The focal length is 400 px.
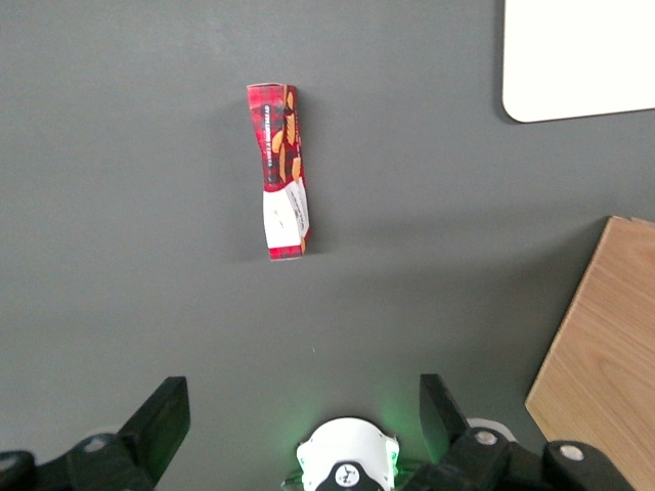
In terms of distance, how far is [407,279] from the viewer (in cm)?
62.9

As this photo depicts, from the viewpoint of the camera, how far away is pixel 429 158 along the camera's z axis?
565mm

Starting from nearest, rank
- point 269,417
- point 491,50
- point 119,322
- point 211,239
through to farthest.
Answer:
point 491,50, point 211,239, point 119,322, point 269,417

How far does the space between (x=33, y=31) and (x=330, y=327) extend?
58.2 cm

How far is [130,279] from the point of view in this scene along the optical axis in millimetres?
631

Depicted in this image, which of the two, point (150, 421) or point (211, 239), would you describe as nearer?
point (150, 421)

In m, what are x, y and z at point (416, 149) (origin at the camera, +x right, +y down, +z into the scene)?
(0.121, -0.143, 0.561)

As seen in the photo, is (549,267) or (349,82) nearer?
(349,82)

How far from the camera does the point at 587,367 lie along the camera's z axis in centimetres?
56.7

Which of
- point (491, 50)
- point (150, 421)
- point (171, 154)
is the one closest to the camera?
point (150, 421)

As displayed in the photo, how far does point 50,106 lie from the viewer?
0.544m

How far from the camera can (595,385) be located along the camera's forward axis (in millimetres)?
548

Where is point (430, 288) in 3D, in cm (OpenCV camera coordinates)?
(16.0, 6.1, 63.4)

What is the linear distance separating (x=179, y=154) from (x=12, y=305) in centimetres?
38.9

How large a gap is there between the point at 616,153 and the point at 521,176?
0.442ft

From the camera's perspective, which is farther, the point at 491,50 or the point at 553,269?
the point at 553,269

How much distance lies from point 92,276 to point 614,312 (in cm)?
77.6

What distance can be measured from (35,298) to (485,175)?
73.4 centimetres

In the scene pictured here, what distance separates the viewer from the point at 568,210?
23.24 inches

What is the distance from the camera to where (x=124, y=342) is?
67.0 cm

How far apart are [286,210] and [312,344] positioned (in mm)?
265

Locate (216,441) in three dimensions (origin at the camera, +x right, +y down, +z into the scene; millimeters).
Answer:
(-214, 358, 741)

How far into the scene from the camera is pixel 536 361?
0.680 metres
